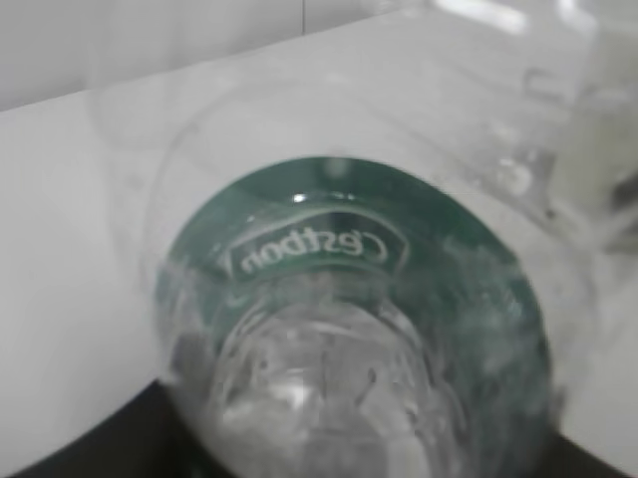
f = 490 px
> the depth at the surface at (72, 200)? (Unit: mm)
221 millimetres, roughly.
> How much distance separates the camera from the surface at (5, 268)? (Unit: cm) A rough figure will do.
Depth: 18 centimetres.
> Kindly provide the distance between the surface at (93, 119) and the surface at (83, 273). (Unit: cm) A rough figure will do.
Approximately 14 centimetres.
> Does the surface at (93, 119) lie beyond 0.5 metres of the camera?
no
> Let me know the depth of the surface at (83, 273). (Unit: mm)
That's 187 millimetres.
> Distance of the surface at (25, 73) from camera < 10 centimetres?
no
